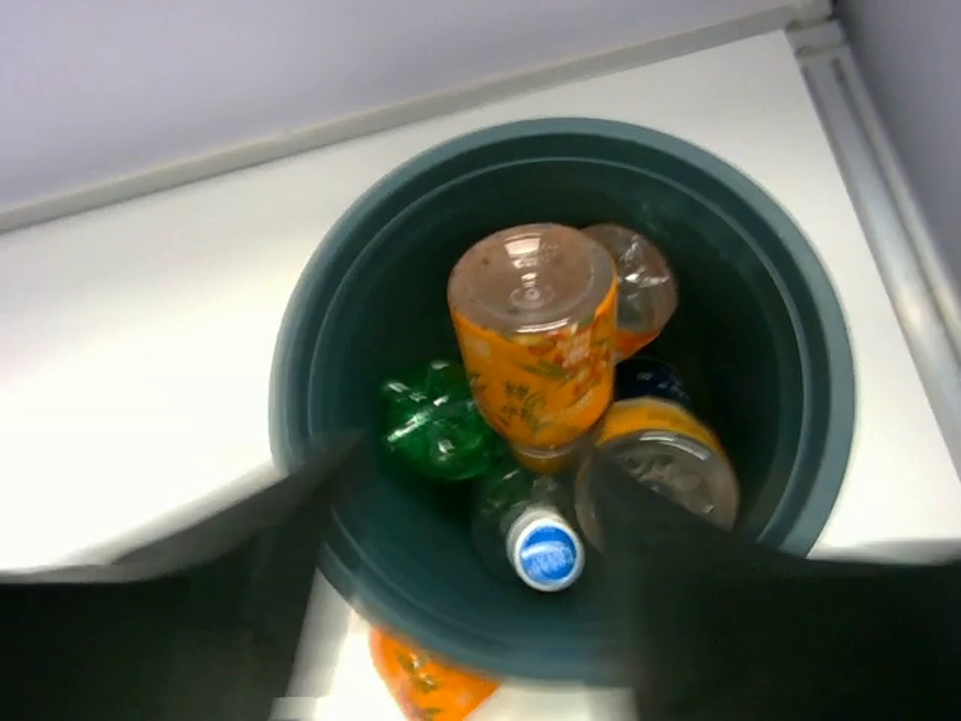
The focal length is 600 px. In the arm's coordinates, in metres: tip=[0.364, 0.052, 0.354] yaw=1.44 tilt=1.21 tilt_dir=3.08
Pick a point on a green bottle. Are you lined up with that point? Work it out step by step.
Green bottle: pixel (439, 431)
Spot straight below the gripper: (526, 497)
Error right in the image ≈ -0.039 m
Error up in the image ≈ 0.031 m
Image right, in the arm's axes = (cos(yaw), sin(yaw)) = (cos(1.44), sin(1.44)) = (0.130, 0.991)
Image up, in the arm's axes = (-sin(yaw), cos(yaw)) = (-0.991, 0.130)
Move = error right × image right + error up × image up = -0.039 × (0.130, 0.991) + 0.031 × (-0.991, 0.130) = (-0.036, -0.035) m
New position = tip + move = (0.364, 0.052) + (-0.036, -0.035) = (0.328, 0.017) m
Distance to move = √((-0.036)² + (-0.035)²) = 0.050 m
Lined up (within 0.02 m)? 0.050 ≥ 0.02, so no
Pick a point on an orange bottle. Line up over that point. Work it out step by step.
Orange bottle: pixel (431, 690)
Spot straight below the gripper: (526, 497)
Error right in the image ≈ -0.082 m
Error up in the image ≈ -0.103 m
Image right, in the arm's axes = (cos(yaw), sin(yaw)) = (cos(1.44), sin(1.44)) = (0.130, 0.991)
Image up, in the arm's axes = (-sin(yaw), cos(yaw)) = (-0.991, 0.130)
Move = error right × image right + error up × image up = -0.082 × (0.130, 0.991) + (-0.103) × (-0.991, 0.130) = (0.091, -0.095) m
New position = tip + move = (0.364, 0.052) + (0.091, -0.095) = (0.455, -0.043) m
Distance to move = √(0.091² + (-0.095)²) = 0.132 m
Lined up before moving (within 0.02 m)? 0.132 ≥ 0.02, so no
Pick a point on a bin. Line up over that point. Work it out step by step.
Bin: pixel (756, 337)
Spot straight below the gripper: (526, 497)
Error right in the image ≈ 0.105 m
Error up in the image ≈ 0.065 m
Image right, in the arm's axes = (cos(yaw), sin(yaw)) = (cos(1.44), sin(1.44)) = (0.130, 0.991)
Image up, in the arm's axes = (-sin(yaw), cos(yaw)) = (-0.991, 0.130)
Move = error right × image right + error up × image up = 0.105 × (0.130, 0.991) + 0.065 × (-0.991, 0.130) = (-0.051, 0.113) m
New position = tip + move = (0.364, 0.052) + (-0.051, 0.113) = (0.313, 0.165) m
Distance to move = √((-0.051)² + 0.113²) = 0.124 m
Lined up before moving (within 0.02 m)? 0.124 ≥ 0.02, so no
